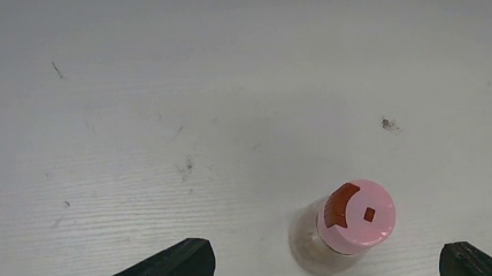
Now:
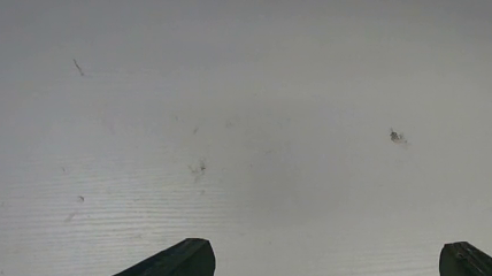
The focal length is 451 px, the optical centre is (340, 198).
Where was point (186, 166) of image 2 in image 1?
[173, 165]
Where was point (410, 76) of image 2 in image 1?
[400, 61]
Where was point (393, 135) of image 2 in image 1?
[385, 122]
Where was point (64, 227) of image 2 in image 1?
[51, 233]
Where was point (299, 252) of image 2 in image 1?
[292, 247]
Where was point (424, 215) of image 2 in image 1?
[420, 203]
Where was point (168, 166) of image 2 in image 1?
[154, 166]
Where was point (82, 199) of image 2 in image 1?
[67, 204]
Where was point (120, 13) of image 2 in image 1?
[97, 11]
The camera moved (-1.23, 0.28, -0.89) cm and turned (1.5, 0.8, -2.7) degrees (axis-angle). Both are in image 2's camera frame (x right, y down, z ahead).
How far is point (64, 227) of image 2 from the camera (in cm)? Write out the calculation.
In image 1: (51, 233)
Lens distortion: small
Without the rotation = (51, 233) rotated by (-1.5, -0.8, 2.7) degrees = (40, 231)
Parallax in x = 40 - 64 = -24 px
Pixels from centre = 40 - 340 = -300 px
Depth = (focal length * move right - pixels from centre * move ahead) / parallax = (451 * (-1.23) - (-300) * (-0.89)) / (-24) = (-554.73 - 267) / (-24) = -821.73 / (-24) = 34.2 cm
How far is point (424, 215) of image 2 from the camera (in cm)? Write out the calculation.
In image 1: (420, 203)
Lens distortion: small
Without the rotation = (420, 203) rotated by (-1.5, -0.8, 2.7) degrees = (413, 218)
Parallax in x = 413 - 424 = -11 px
Pixels from centre = 413 - 340 = 73 px
Depth = (focal length * move right - pixels from centre * move ahead) / parallax = (451 * (-1.23) - 73 * (-0.89)) / (-11) = (-554.73 - (-64.97)) / (-11) = -489.76 / (-11) = 44.5 cm
